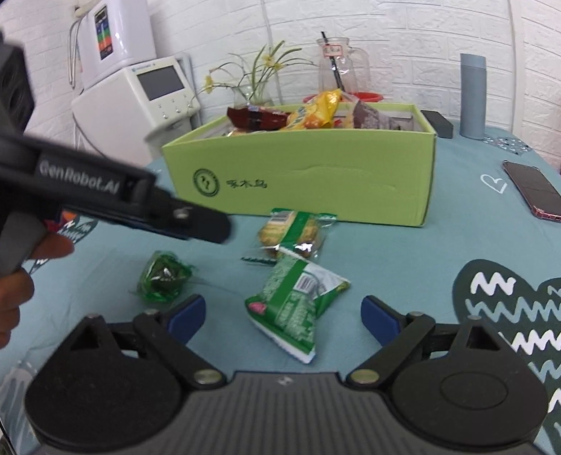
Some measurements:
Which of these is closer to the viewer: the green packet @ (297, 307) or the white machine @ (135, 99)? green packet
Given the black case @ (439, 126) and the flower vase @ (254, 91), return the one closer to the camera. black case
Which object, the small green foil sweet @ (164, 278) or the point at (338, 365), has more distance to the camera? small green foil sweet @ (164, 278)
